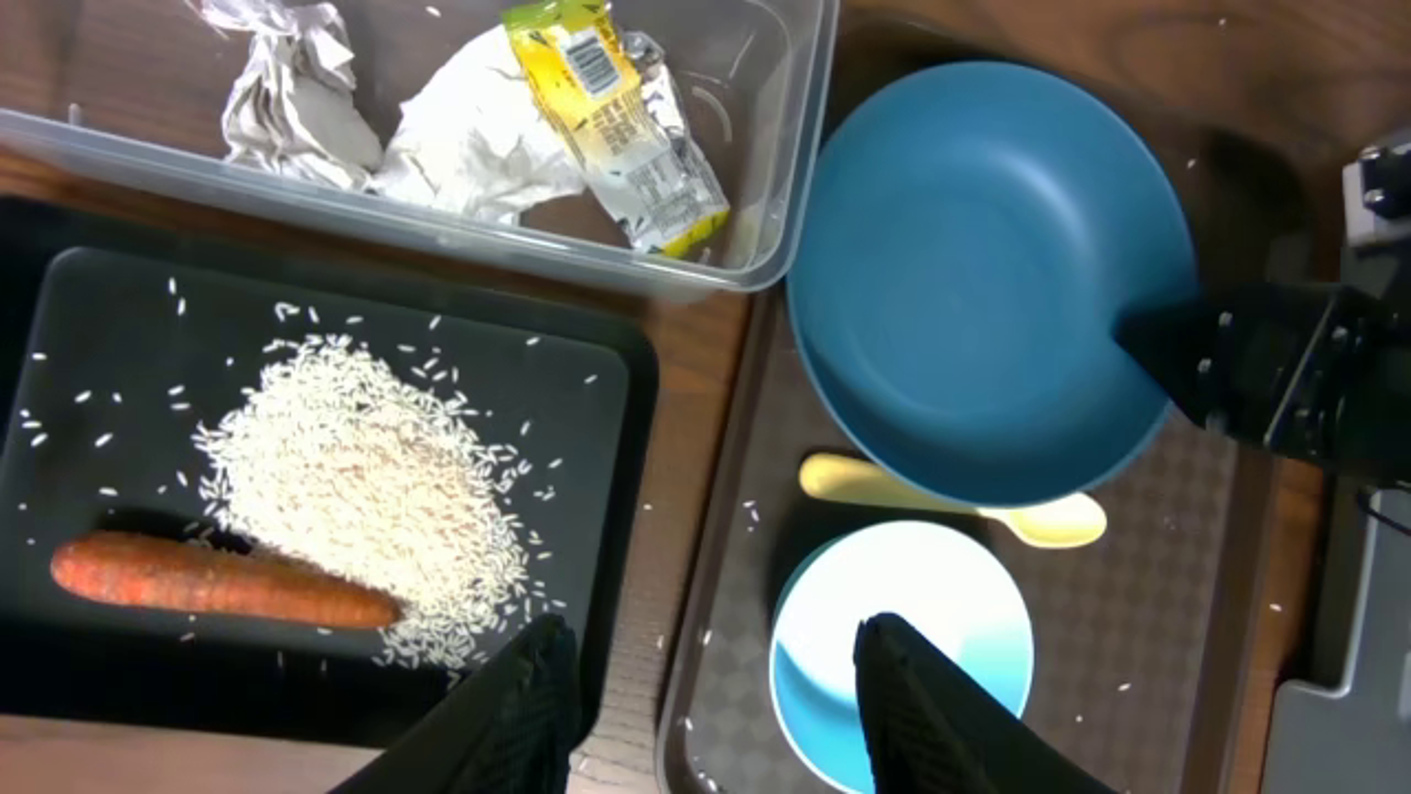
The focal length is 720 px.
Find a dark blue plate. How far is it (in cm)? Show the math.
Location: (997, 232)
Edge pixels: (939, 493), (1044, 73)
Size in the image = √((1044 - 939)² + (493 - 73)²) = 433 px
Physical size ≈ 20.5 cm
Depth = focal length × physical size / size in the image = 720 × 20.5 / 433 = 34.1 cm
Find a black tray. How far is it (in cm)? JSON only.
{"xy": [261, 680], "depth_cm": 30.5}
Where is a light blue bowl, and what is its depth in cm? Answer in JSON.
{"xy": [909, 570], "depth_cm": 33.9}
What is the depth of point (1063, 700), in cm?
36.9
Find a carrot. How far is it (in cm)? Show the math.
Location: (120, 570)
Edge pixels: (222, 611), (229, 554)
Size in the image = √((229 - 222)² + (611 - 554)²) = 57 px
Physical size ≈ 2.3 cm
Depth = focal length × physical size / size in the image = 720 × 2.3 / 57 = 29.1 cm
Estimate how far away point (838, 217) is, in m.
0.356
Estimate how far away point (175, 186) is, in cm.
29.1
